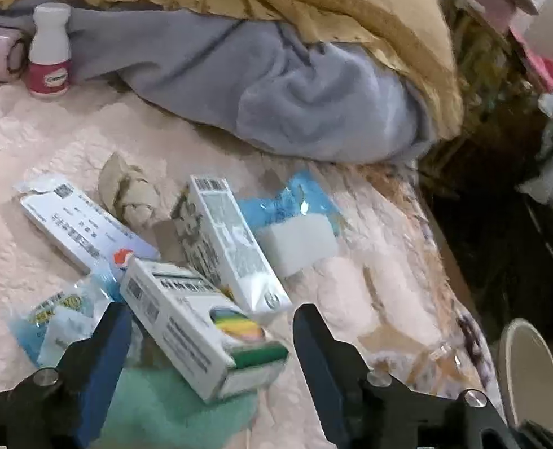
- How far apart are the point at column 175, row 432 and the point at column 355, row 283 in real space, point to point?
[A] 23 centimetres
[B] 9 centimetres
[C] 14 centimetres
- A
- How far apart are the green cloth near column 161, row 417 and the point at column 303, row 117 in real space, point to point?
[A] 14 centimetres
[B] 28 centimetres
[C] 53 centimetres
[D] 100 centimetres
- B
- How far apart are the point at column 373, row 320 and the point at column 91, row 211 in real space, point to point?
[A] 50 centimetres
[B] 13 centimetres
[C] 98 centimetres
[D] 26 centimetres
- D
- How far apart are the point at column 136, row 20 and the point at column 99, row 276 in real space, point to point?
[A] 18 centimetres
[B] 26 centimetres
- B
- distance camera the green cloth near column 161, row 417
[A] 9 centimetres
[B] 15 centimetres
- B
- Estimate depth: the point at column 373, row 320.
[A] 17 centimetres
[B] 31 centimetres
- B
